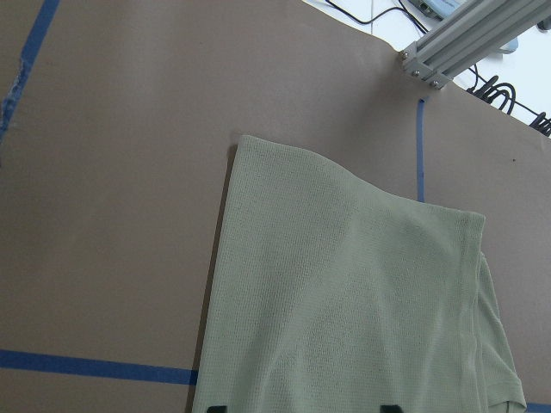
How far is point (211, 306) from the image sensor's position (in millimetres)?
307

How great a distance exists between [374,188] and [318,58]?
0.155m

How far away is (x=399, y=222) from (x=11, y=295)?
13.69 inches

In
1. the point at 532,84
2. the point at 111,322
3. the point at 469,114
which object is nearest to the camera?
the point at 111,322

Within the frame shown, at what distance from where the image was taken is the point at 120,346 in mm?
271

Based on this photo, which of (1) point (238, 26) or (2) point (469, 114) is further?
(2) point (469, 114)

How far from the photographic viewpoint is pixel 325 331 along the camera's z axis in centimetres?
34.7

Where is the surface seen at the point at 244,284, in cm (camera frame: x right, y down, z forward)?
(-2.5, 6.1, 32.5)

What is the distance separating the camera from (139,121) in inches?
12.68

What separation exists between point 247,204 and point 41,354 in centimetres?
18.2

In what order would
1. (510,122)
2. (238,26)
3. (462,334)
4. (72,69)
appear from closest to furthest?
1. (72,69)
2. (238,26)
3. (462,334)
4. (510,122)

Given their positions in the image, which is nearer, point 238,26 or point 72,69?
point 72,69

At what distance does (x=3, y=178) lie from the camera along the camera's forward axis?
0.265m

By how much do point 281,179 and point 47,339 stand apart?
0.720 feet

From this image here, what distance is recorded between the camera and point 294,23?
0.438m

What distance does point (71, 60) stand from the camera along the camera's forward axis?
31.0cm

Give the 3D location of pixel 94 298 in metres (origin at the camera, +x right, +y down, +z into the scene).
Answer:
(-0.123, 0.061, 0.271)

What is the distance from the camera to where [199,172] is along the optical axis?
1.095ft

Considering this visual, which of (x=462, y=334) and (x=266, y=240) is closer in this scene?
(x=266, y=240)

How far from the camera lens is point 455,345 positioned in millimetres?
414

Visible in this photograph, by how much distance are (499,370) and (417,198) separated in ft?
0.672

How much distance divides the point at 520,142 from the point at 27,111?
62.5 centimetres

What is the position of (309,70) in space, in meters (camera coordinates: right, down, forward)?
(0.036, -0.148, 0.428)
